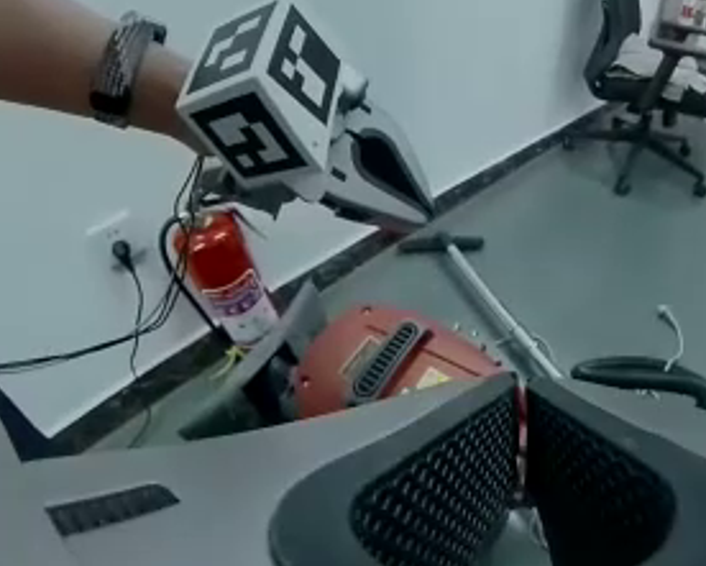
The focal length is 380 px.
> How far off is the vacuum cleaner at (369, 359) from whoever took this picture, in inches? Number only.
17.9
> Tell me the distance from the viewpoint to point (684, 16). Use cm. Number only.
95.0
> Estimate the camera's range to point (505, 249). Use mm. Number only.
1138
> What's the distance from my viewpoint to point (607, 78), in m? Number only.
1.050
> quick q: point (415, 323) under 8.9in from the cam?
no
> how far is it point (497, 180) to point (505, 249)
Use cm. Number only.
38.1
